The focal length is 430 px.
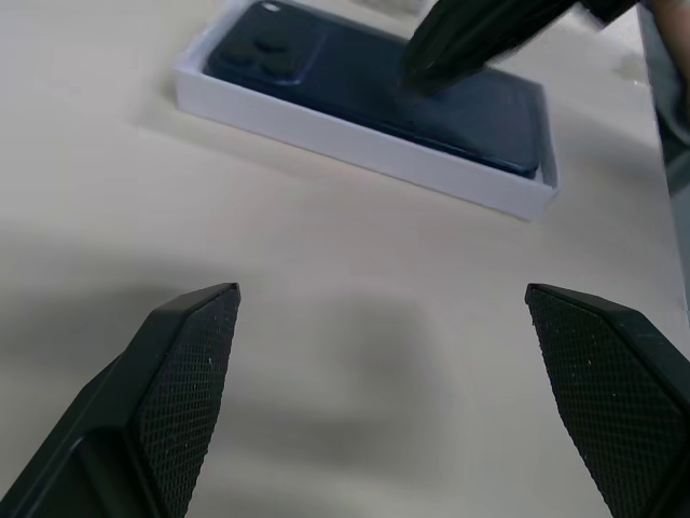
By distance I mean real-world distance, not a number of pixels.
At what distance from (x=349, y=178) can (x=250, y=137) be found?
0.154 ft

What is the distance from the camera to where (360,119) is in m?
0.18

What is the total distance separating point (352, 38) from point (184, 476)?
0.690 ft

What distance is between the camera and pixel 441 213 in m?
0.19

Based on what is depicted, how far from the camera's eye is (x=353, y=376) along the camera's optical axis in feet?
0.42

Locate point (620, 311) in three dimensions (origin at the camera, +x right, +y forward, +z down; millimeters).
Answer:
(49, 75, 9)

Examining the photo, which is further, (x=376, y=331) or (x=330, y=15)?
(x=330, y=15)

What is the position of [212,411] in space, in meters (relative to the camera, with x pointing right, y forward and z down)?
(-0.026, 0.082, 0.030)

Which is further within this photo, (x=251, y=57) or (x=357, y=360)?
(x=251, y=57)

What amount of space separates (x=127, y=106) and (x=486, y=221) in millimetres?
163

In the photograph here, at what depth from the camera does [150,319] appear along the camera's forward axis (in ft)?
0.24

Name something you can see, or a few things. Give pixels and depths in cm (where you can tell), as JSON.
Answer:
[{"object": "phone", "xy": [376, 97]}, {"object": "white box", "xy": [356, 145], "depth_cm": 18.2}]

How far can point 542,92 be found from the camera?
23.3 cm

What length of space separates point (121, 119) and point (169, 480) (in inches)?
6.14

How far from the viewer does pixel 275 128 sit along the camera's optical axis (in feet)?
0.60

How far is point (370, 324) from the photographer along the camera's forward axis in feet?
0.46

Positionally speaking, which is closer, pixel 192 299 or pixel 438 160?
pixel 192 299

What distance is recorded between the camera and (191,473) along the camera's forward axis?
7.1cm
